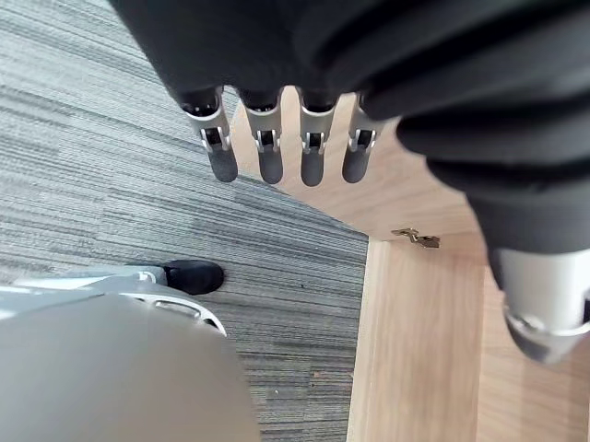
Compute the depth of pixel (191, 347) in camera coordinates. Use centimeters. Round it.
17 centimeters.
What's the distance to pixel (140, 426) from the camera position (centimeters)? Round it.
11 centimeters.
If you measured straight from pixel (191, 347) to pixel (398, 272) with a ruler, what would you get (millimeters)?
594 millimeters.
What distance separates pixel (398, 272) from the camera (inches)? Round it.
27 inches.
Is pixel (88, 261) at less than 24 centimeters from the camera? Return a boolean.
False
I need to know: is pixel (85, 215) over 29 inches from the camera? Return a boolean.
False
